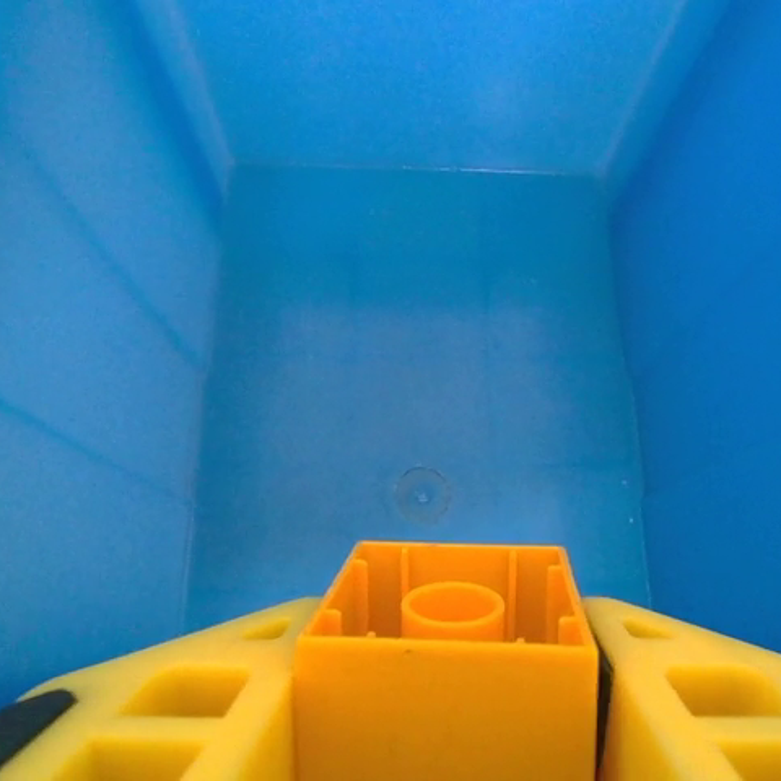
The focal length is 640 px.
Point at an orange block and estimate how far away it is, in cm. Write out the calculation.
Position in the image: (448, 658)
Endpoints: (293, 661), (597, 661)
Span in pixels = 597 − 293 = 304 px
Real span ≈ 3.1 cm
Distance from the camera = focal length × real span ÷ span in pixels = 640 × 3.1 ÷ 304 = 6.5 cm
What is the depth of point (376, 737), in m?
0.067
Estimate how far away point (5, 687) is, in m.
0.094
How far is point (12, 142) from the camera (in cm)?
9.6
